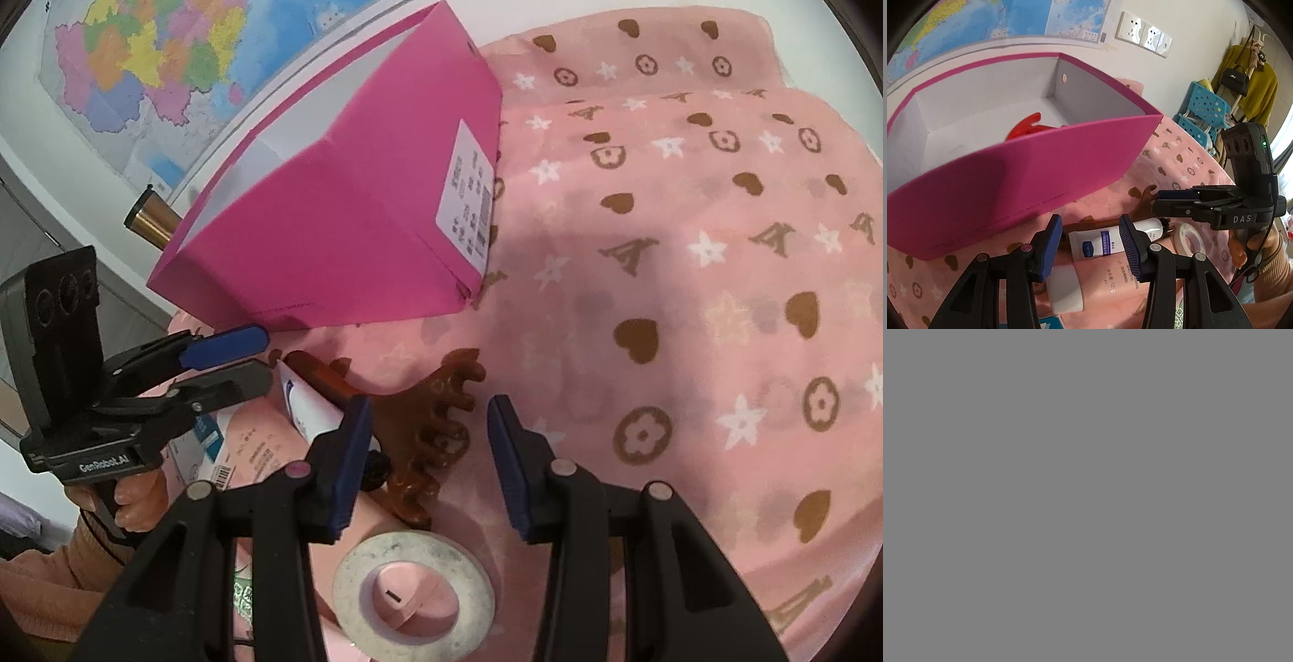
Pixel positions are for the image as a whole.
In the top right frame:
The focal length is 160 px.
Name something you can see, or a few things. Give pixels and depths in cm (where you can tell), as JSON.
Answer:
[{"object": "pink box", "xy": [1038, 172], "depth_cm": 9.4}, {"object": "window", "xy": [1280, 149]}, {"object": "white tube", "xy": [1115, 239], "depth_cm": 13.2}]

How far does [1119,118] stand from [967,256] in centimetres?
18.0

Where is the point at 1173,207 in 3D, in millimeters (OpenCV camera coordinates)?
(75, 27, 126)

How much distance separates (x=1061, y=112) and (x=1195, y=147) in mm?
331

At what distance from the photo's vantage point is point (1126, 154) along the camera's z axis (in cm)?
15.1

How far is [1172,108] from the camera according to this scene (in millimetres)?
659

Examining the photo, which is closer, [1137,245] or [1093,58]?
[1137,245]

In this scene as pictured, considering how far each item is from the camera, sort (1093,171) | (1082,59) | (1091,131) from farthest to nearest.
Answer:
1. (1082,59)
2. (1093,171)
3. (1091,131)

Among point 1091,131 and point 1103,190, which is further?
point 1103,190

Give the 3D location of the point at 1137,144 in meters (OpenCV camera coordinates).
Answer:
(0.046, -0.032, 0.147)

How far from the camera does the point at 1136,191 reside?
7.84 inches

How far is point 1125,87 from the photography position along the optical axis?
15.7 cm

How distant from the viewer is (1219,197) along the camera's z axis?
0.13 m

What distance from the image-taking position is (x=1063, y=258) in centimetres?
12.9

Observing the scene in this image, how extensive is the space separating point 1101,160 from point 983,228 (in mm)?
117

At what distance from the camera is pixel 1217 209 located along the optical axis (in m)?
0.10

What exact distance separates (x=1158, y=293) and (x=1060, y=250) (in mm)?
107

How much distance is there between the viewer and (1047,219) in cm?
15.0
